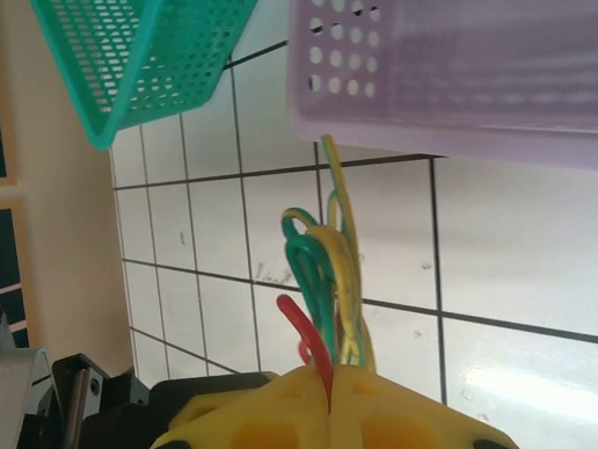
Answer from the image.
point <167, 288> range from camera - 56.6 centimetres
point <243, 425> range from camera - 7.0 centimetres
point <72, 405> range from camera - 15.6 centimetres
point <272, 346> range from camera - 42.3 centimetres
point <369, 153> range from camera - 31.4 centimetres
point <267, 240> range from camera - 41.1 centimetres
